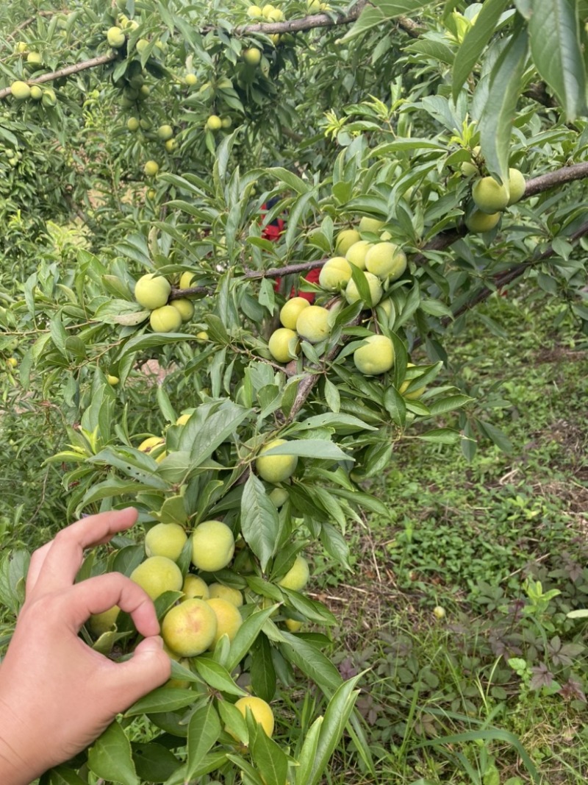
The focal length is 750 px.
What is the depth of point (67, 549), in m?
0.644
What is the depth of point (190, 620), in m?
0.661
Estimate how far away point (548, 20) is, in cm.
46.5
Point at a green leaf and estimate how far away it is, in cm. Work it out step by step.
Position in the image: (502, 104)
Opposite edges: (491, 172), (520, 27)
Span in the image = sqrt((520 - 491)^2 + (172 - 27)^2) = 148 px
Physical span: about 10.0 cm
Distance = focal length * physical span / span in the image = 750 * 10.0 / 148 = 50.7 cm
